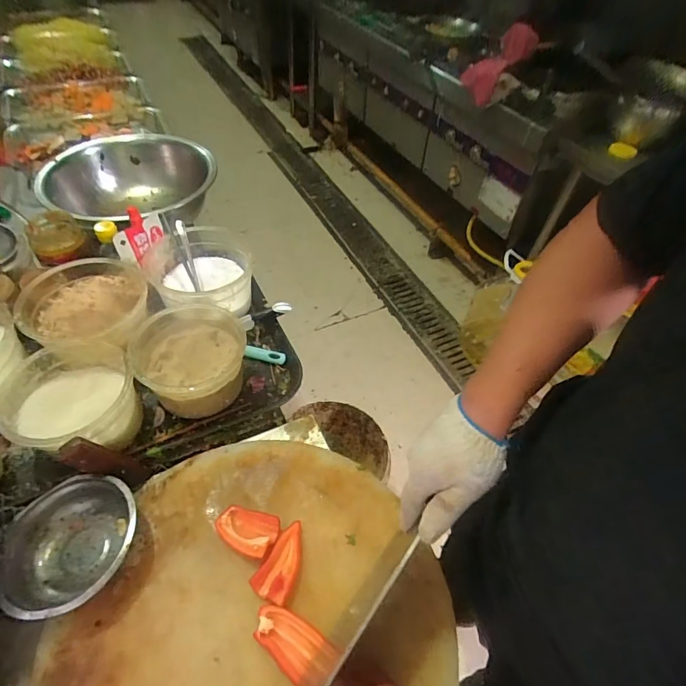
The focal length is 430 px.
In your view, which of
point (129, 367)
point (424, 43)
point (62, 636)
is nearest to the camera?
point (62, 636)

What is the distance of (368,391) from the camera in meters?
1.603

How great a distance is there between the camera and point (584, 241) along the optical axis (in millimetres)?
409

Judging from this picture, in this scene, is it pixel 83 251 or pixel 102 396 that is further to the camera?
pixel 83 251

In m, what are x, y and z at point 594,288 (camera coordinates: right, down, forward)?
(0.235, -0.051, 0.403)

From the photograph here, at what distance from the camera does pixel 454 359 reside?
5.869 feet

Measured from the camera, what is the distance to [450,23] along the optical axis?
228.9 cm

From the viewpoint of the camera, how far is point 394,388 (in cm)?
163.1

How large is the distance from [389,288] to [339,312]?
0.333 metres

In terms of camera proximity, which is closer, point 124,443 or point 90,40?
point 124,443

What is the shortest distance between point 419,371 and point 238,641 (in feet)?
4.386

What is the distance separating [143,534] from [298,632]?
21.0 centimetres

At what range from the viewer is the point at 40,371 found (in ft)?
1.897

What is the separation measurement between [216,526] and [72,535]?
16.7cm

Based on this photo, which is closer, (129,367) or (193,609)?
(193,609)

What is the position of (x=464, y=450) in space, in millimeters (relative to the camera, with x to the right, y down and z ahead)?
(111, 98, 392)

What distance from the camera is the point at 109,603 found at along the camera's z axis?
464mm

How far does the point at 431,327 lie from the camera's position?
1.920 meters

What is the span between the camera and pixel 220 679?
431 millimetres

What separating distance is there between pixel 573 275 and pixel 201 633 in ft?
1.712

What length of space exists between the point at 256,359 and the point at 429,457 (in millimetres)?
370

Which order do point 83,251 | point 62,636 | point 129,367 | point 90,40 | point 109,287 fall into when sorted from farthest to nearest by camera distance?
point 90,40, point 83,251, point 109,287, point 129,367, point 62,636

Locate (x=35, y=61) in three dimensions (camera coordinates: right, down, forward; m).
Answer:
(-1.085, -0.992, 1.522)
